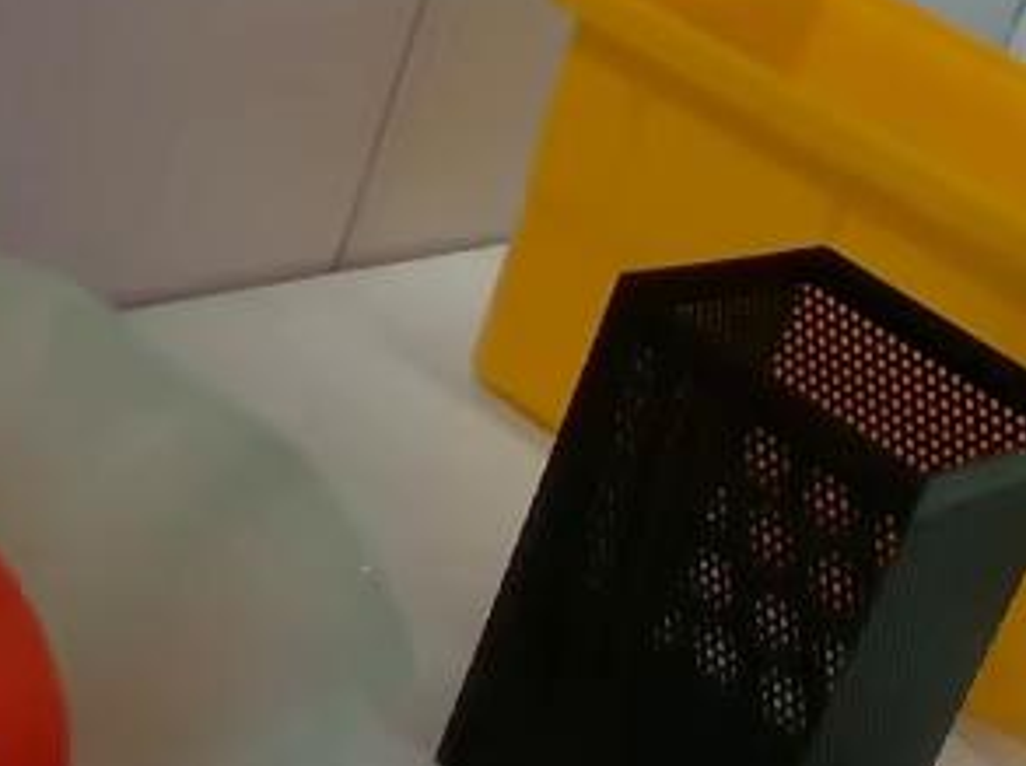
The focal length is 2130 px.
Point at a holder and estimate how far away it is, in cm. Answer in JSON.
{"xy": [754, 582], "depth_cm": 37.3}
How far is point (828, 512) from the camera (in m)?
0.363
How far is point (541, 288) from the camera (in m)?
0.553
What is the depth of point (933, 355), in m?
0.428
